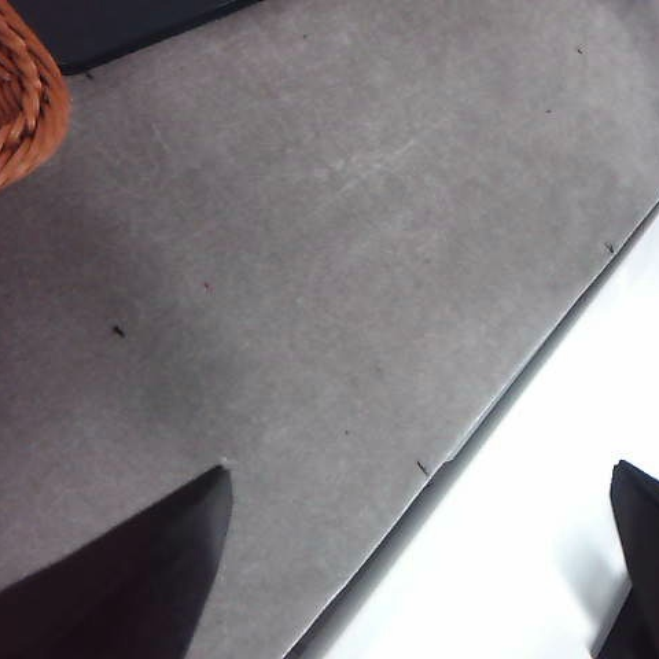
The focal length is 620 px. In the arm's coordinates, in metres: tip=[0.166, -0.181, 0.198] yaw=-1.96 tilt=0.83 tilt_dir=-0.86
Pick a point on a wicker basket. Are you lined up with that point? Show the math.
Wicker basket: at (21, 92)
Going straight down, the gripper lands at: (244, 529)
Offset right in the image ≈ -0.104 m
Offset up in the image ≈ 0.139 m
Image right, in the arm's axes = (cos(yaw), sin(yaw)) = (cos(-1.96), sin(-1.96)) = (-0.379, -0.925)
Image up, in the arm's axes = (-sin(yaw), cos(yaw)) = (0.925, -0.379)
Move = offset right × image right + offset up × image up = -0.104 × (-0.379, -0.925) + 0.139 × (0.925, -0.379) = (0.168, 0.044) m
Goal = tip + move = (0.166, -0.181) + (0.168, 0.044) = (0.334, -0.137) m
Length of the move = √(0.168² + 0.044²) = 0.174 m
Lined up (within 0.02 m)? 0.174 ≥ 0.02, so no
